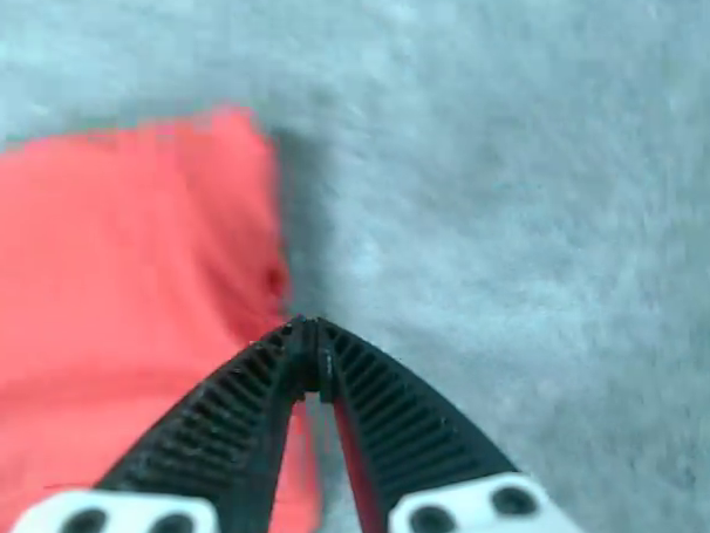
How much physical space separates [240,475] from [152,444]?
1.6 centimetres

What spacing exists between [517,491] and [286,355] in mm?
55

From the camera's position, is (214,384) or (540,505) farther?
(214,384)

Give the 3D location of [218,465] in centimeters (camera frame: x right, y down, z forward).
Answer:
(-2.2, 3.2, 8.6)

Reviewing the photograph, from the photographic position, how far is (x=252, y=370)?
11.2 centimetres

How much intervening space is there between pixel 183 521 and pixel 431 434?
1.68 inches

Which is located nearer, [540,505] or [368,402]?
[540,505]

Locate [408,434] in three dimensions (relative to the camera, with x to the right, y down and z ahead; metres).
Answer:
(0.009, 0.029, 0.094)

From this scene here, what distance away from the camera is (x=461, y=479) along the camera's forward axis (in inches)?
3.32

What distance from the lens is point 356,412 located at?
0.10 meters

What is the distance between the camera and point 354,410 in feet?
0.33

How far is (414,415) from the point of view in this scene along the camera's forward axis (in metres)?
0.10

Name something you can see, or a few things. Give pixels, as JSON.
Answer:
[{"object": "red shirt", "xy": [128, 254]}]

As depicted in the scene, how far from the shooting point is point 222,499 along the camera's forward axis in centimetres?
8.1

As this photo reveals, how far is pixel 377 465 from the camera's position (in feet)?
0.29

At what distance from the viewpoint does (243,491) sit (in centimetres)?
8.3

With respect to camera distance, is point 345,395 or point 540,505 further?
point 345,395
